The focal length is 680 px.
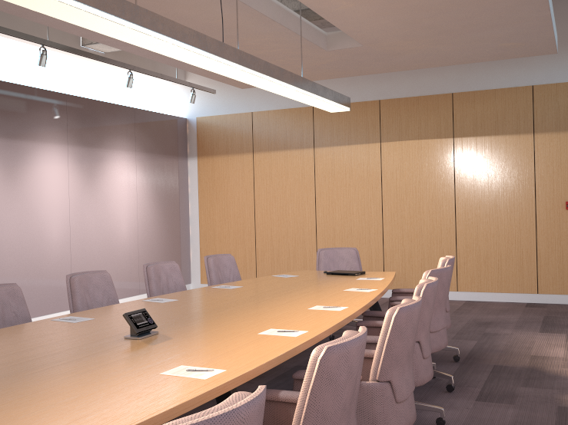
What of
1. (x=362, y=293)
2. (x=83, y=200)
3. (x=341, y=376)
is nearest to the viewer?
(x=341, y=376)

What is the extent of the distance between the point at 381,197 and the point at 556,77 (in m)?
2.94

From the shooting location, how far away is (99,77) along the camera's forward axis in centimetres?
1021

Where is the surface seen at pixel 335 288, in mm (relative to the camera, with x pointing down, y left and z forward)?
(631, -427, 5711)

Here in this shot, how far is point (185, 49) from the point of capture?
405cm

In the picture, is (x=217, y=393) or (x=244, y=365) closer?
(x=217, y=393)

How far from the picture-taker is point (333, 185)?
10847 mm

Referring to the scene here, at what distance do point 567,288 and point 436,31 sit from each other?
4.71 meters

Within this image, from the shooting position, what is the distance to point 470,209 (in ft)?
32.9

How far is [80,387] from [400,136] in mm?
8382

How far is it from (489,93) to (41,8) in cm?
794

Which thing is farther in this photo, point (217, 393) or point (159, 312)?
point (159, 312)

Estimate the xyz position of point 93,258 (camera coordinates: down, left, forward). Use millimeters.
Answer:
(645, 2688, 9489)

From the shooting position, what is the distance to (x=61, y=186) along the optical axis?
8916 mm

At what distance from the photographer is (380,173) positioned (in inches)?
415

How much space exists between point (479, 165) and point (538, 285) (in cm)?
188

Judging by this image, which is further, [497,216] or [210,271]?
[497,216]

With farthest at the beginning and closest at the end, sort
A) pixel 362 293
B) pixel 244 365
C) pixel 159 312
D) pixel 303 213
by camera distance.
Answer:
pixel 303 213 → pixel 362 293 → pixel 159 312 → pixel 244 365

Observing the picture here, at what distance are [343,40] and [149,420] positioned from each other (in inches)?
224

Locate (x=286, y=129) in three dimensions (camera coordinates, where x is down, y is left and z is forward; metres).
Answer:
(-1.36, -0.03, 11.15)

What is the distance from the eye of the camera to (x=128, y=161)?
10296 millimetres

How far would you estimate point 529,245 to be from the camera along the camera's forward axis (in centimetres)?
973

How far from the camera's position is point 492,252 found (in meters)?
9.93
